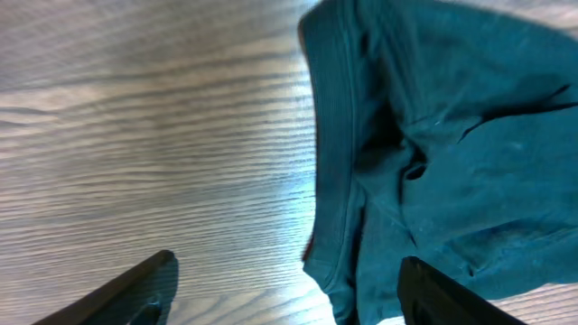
Prompt: In this photo, does pixel (506, 135) lie less than 70 mm from the point the shot was taken from? Answer yes or no.
Response: no

Prompt: How far back from the lens is pixel (265, 310)? No need to be exact.
Response: Close to 222 mm.

Prompt: Pixel (453, 16) and pixel (125, 214): which is further from the camera?
Response: Pixel (125, 214) is the farther one.

Prompt: Compare the depth of pixel (172, 226) and pixel (97, 140). Which is farther?
Response: Pixel (172, 226) is further away.

